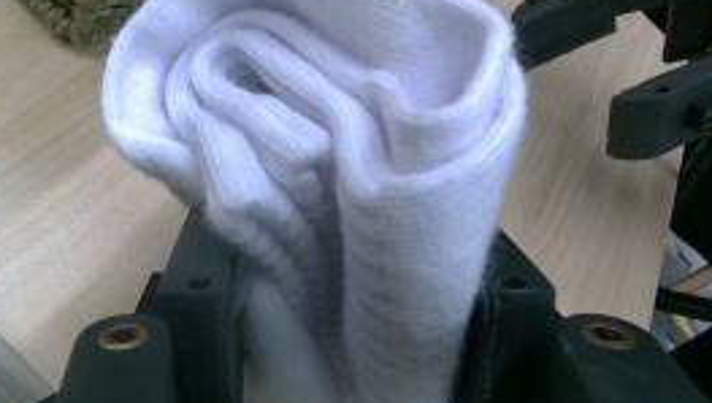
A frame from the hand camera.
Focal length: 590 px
[request] I want to know how far the spot at column 174, row 131 is from the camera. [meters] Roughly is fine.
[reply] roughly 0.08m
[request] For the log: distance between the spot at column 209, row 323 and the spot at column 33, row 177, in meters? Roughly is fine.
[reply] roughly 0.10m
[request] Find the distance between the spot at column 642, row 288 and the camera. [meters] Roughly is fine.
[reply] roughly 0.28m
[request] For this image, determine the depth of the spot at column 90, row 128. [meters] Roughly is fine.
[reply] roughly 0.16m
